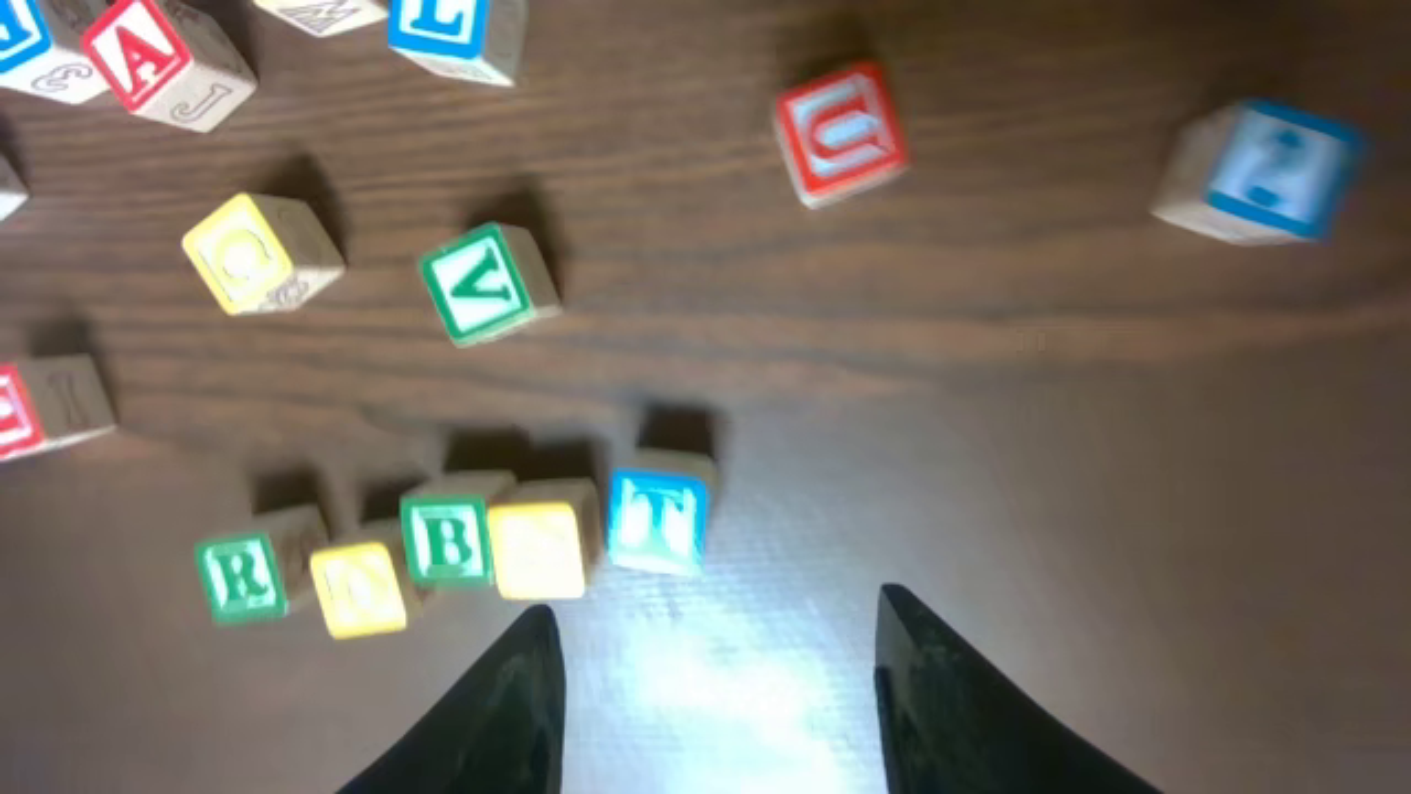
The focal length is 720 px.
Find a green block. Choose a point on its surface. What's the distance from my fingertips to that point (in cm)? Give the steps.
Where the fingertips would meet: pixel (696, 656), depth ≈ 9.5 cm
Green block: pixel (237, 563), depth ≈ 24.9 cm
Forward = object depth − fingertip depth = 24.9 − 9.5 = 15.4 cm
Right of the fingertips ≈ -16.2 cm
Down from the fingertips ≈ 2.5 cm
Total distance = √(forward² + right² + down²) = √(15.4² + (-16.2)² + 2.5²) = 22.5 cm
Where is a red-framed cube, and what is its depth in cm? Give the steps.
Location: (834, 117)
Opposite edges: (820, 79), (860, 191)
Apparent span = √((860 − 820)² + (191 − 79)²) = 119 px
Actual span ≈ 3.3 cm
Distance from the camera = focal length × actual span ÷ apparent span = 720 × 3.3 ÷ 119 = 20.0 cm
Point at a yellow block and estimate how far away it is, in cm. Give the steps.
Location: (232, 245)
Opposite edges: (211, 215), (264, 294)
Apparent span = √((264 − 211)² + (294 − 215)²) = 95 px
Actual span ≈ 3.0 cm
Distance from the camera = focal length × actual span ÷ apparent span = 720 × 3.0 ÷ 95 = 22.7 cm
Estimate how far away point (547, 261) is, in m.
0.249
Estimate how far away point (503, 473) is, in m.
0.260
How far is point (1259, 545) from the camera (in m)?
0.236
